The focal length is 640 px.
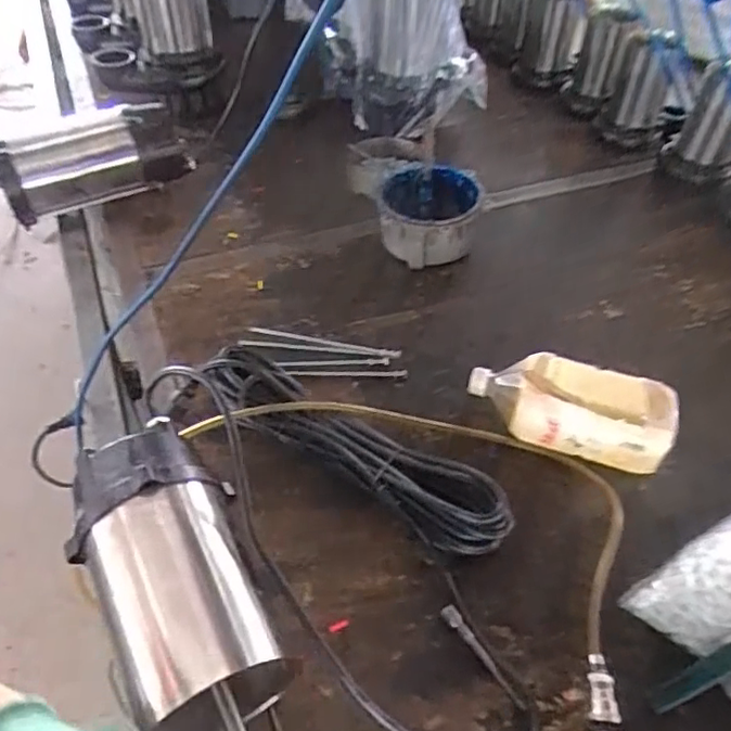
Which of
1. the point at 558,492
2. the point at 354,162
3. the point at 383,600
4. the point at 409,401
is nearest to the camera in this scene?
the point at 383,600

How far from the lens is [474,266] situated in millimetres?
909

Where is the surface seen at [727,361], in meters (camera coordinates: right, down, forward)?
(0.459, -0.005, 0.806)

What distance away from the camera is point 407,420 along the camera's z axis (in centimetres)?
71.1

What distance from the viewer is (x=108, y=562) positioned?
496 mm

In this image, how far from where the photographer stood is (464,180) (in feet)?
3.026

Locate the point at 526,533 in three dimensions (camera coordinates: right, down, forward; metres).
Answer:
(0.163, 0.170, 0.643)

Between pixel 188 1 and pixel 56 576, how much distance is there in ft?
4.230

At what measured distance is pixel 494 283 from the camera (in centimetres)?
88.7

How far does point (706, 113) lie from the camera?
100.9 centimetres

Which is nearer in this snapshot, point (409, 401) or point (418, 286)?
point (409, 401)

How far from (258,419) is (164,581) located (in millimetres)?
217

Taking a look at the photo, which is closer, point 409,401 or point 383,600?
point 383,600

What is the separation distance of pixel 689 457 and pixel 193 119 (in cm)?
106.3

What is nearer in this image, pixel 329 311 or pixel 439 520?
pixel 439 520

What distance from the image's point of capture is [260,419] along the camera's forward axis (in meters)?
0.664

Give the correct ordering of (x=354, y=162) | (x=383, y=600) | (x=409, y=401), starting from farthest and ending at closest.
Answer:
(x=354, y=162) > (x=409, y=401) > (x=383, y=600)

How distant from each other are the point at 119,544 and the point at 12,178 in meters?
0.669

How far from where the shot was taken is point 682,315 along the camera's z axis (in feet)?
2.841

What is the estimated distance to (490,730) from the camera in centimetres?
51.2

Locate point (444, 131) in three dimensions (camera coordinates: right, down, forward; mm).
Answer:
(151, -450, 1222)

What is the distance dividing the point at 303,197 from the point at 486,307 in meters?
0.403

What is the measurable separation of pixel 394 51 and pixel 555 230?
0.460 m
